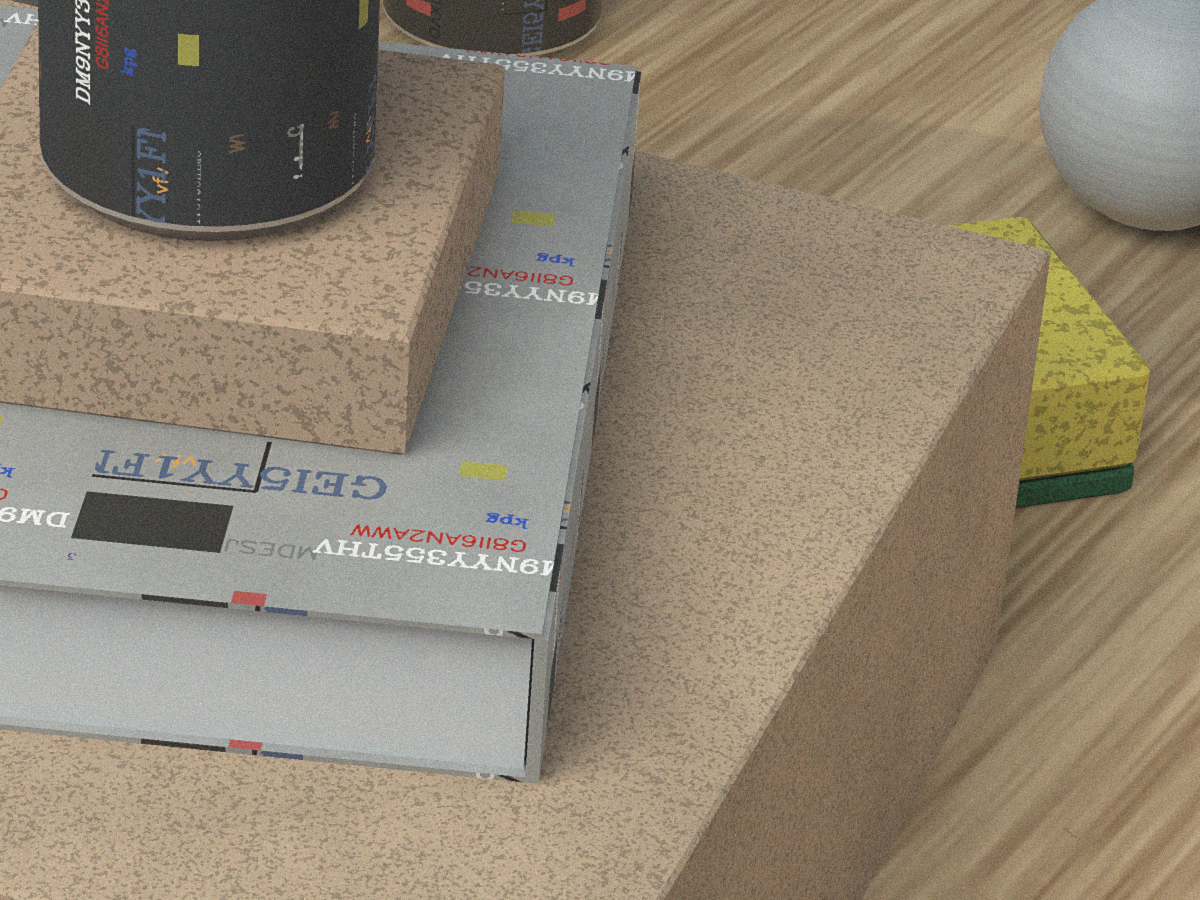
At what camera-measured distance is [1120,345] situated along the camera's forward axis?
2.820 feet

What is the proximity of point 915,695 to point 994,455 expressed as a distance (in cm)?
4.8

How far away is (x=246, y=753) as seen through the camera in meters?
0.630

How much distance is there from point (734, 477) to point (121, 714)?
122 millimetres

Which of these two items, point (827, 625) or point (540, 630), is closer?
point (540, 630)

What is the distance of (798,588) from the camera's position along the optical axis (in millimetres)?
675

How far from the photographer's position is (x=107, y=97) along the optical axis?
0.644m

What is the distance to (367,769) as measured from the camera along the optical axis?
0.628 m

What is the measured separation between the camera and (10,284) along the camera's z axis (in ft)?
2.112

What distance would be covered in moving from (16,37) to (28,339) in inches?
4.87

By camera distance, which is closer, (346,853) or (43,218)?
(346,853)

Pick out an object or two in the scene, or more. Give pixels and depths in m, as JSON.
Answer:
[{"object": "box", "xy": [256, 306], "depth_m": 0.643}]

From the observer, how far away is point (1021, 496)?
33.89 inches

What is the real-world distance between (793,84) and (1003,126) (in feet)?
0.169

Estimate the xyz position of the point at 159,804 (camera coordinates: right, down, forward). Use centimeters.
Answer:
(-6.4, 5.2, 61.8)

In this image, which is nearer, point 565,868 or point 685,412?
point 565,868

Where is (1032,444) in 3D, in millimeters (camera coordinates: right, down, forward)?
(87, -1, 854)

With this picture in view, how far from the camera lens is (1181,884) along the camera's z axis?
30.06 inches
